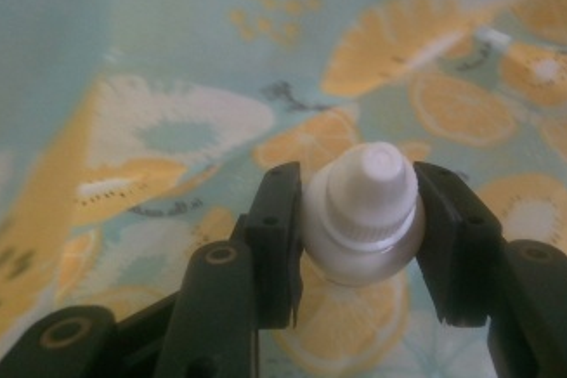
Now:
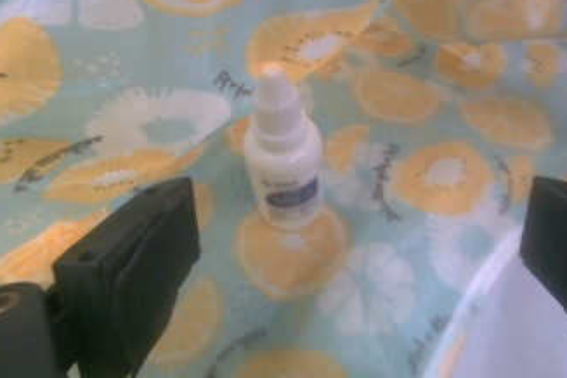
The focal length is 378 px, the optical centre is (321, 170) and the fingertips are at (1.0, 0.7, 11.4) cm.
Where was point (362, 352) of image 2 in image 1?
out of view
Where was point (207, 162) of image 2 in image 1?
[226, 177]
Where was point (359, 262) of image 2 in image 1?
[426, 343]
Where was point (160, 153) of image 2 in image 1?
[163, 163]
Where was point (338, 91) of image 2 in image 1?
[392, 97]
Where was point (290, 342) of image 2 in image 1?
out of view
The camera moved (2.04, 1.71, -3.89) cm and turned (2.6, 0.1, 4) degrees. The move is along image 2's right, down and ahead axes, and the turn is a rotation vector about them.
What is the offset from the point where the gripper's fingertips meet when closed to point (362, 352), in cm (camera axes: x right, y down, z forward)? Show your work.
Match in image 1: out of view, so can't triangulate
Estimated depth ~ 13.8 cm
Right of the camera = (x - centre x) * depth / focal length = (362 - 321) * 13.8 / 378 = 1.5 cm
Down from the camera = (y - centre y) * depth / focal length = (352 - 170) * 13.8 / 378 = 6.6 cm
From the fingertips = (right, down, depth) - fingertips = (1.5, 6.6, 13.8) - (1.0, 0.7, 11.4) = (0.5, 5.9, 2.4) cm
Between the fingers? no
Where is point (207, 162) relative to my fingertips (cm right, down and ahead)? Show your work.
Match in image 1: (226, 177)
Lens distortion: small
Corrected for the turn = (226, 177) rotated by (-2.6, -0.1, -4) degrees = (226, 201)
Parallax in y = 201 - 162 = 39 px
Pixels from centre = 201 - 170 = 31 px
Depth = (focal length * move down - pixels from centre * move ahead) / parallax = (378 * 1.71 - 31 * (-3.89)) / 39 = (646.38 - (-120.59)) / 39 = 766.97 / 39 = 19.7 cm
Right of the camera = (x - centre x) * depth / focal length = (207 - 321) * 19.7 / 378 = -5.9 cm
Down from the camera = (y - centre y) * depth / focal length = (162 - 170) * 19.7 / 378 = -0.4 cm
From the fingertips = (right, down, depth) - fingertips = (-5.9, -0.4, 19.7) - (1.0, 0.7, 11.4) = (-6.9, -1.1, 8.3) cm
Between the fingers? no
